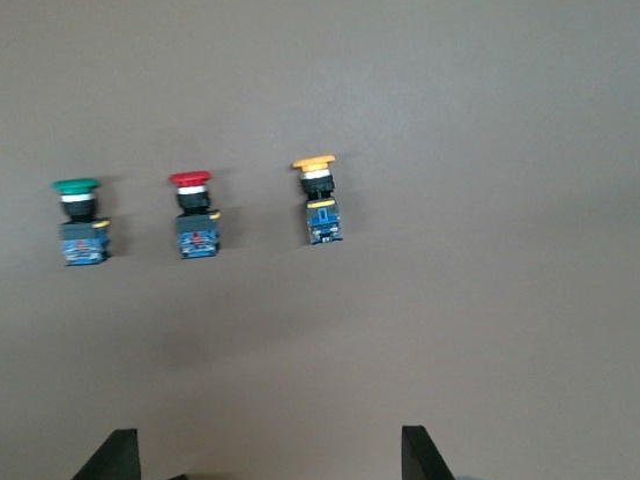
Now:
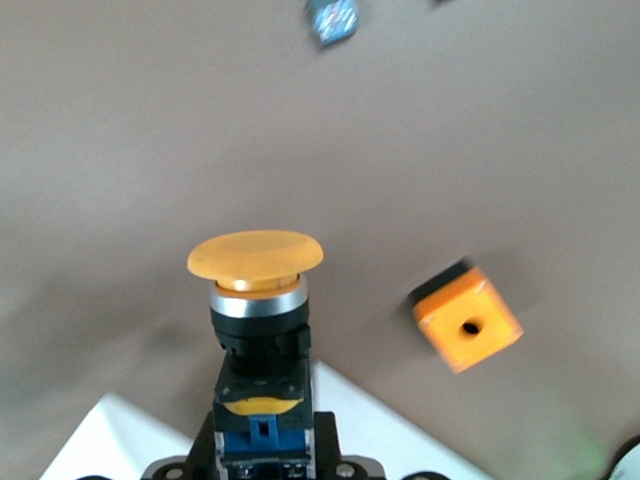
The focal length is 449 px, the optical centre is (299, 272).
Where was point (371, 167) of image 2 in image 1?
[106, 373]
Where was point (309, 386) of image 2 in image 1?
moved
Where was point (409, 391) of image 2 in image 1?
out of view
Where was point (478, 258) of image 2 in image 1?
[196, 477]
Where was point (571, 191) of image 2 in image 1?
[285, 439]
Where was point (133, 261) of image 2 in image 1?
out of view
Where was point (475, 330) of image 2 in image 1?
out of view
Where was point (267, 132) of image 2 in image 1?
[13, 318]
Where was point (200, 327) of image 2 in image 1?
out of view
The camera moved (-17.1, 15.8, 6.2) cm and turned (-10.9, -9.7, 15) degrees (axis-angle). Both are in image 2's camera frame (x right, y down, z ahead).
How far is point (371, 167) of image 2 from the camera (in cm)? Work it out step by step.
In image 1: (106, 373)
Lens distortion: small
Without the rotation = (106, 373) rotated by (10.9, 9.7, -15) degrees = (213, 317)
Disparity in x = 213 - 371 = -158 px
Pixels from centre = 213 - 299 = -86 px
Depth = (focal length * move right - pixels from centre * move ahead) / disparity = (449 * (-17.1) - (-86) * 6.2) / (-158) = (-7677.9 - (-533.2)) / (-158) = -7144.7 / (-158) = 45.2 cm
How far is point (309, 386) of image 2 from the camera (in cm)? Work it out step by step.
In image 1: it moved, so can't triangulate
Estimated depth ~ 13.4 cm
